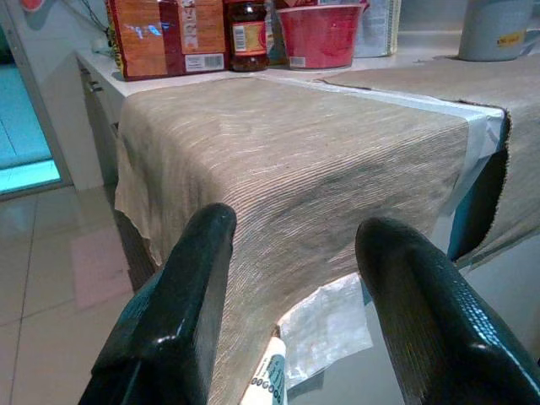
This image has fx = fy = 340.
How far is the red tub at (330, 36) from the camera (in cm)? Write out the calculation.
Real size ≈ 10.6 cm
Endpoints: (285, 38), (355, 35)
Size in pixels = √((355 − 285)² + (38 − 35)²) = 70 px
Depth = focal length × real size / size in pixels = 340 × 10.6 / 70 = 51.5 cm
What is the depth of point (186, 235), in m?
0.08
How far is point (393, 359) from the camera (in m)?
0.09
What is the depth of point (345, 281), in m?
0.23
